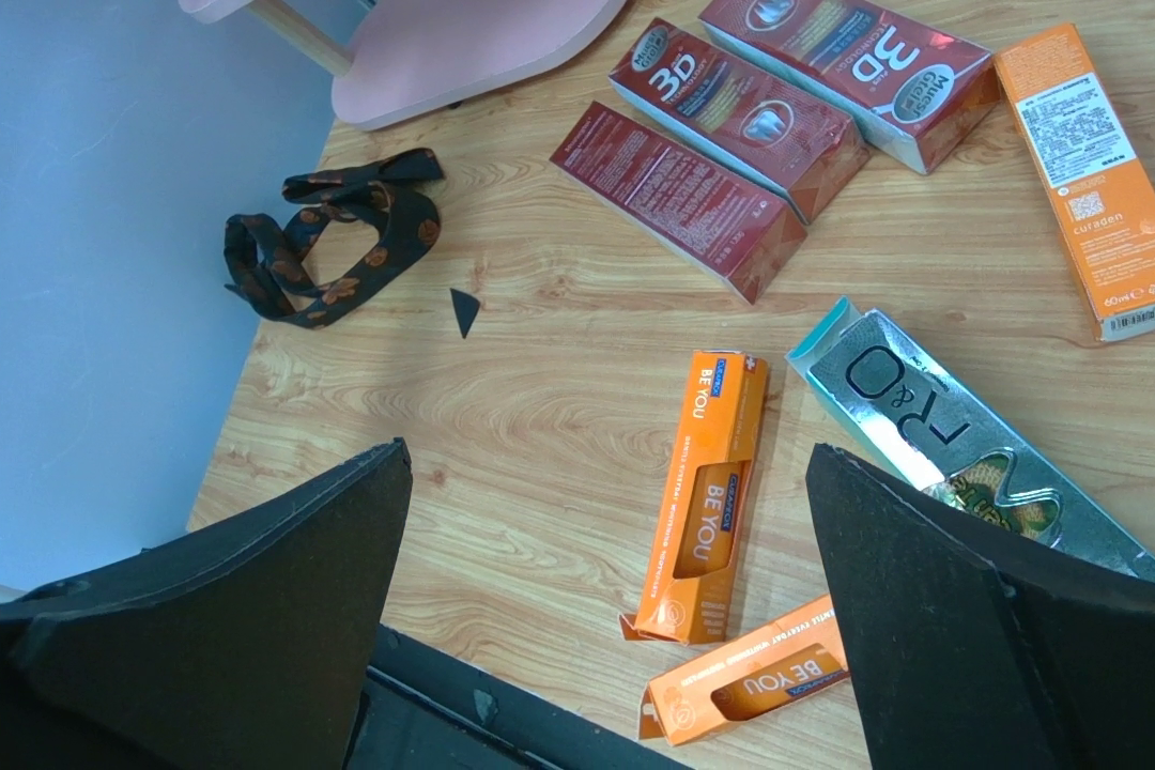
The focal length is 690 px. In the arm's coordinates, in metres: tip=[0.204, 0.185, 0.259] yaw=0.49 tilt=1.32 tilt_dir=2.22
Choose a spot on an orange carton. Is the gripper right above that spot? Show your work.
Orange carton: pixel (690, 573)
Spot straight below the gripper: (876, 576)
Error right in the picture ≈ -0.089 m
Error up in the picture ≈ 0.005 m
Picture right, in the arm's axes = (cos(yaw), sin(yaw)) = (cos(0.49), sin(0.49)) = (0.882, 0.471)
Picture up, in the arm's axes = (-sin(yaw), cos(yaw)) = (-0.471, 0.882)
Move = error right × picture right + error up × picture up = -0.089 × (0.882, 0.471) + 0.005 × (-0.471, 0.882) = (-0.081, -0.038) m
New position = tip + move = (0.204, 0.185) + (-0.081, -0.038) = (0.123, 0.147) m
Distance to move = √((-0.081)² + (-0.038)²) = 0.089 m
Lined up (within 0.02 m)? 0.089 ≥ 0.02, so no
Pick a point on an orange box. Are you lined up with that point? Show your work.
Orange box: pixel (1127, 260)
Spot straight below the gripper: (876, 576)
Error right in the picture ≈ 0.132 m
Error up in the picture ≈ 0.120 m
Picture right, in the arm's axes = (cos(yaw), sin(yaw)) = (cos(0.49), sin(0.49)) = (0.882, 0.471)
Picture up, in the arm's axes = (-sin(yaw), cos(yaw)) = (-0.471, 0.882)
Move = error right × picture right + error up × picture up = 0.132 × (0.882, 0.471) + 0.120 × (-0.471, 0.882) = (0.060, 0.168) m
New position = tip + move = (0.204, 0.185) + (0.060, 0.168) = (0.264, 0.353) m
Distance to move = √(0.060² + 0.168²) = 0.178 m
Lined up (within 0.02 m)? 0.178 ≥ 0.02, so no
